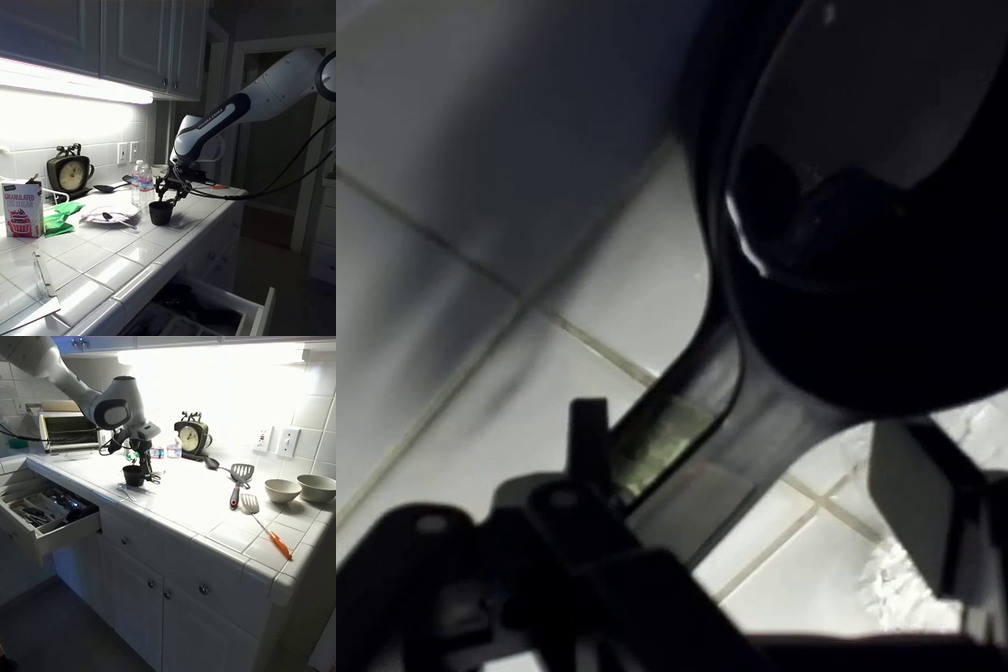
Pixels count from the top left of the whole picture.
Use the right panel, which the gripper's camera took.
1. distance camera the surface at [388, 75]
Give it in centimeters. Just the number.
15.7
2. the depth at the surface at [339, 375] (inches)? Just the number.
7.3
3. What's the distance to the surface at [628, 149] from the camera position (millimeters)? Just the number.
179
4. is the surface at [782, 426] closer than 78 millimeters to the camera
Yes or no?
No.
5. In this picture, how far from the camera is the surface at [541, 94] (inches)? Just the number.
6.6
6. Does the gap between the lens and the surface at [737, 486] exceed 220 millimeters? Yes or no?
No.
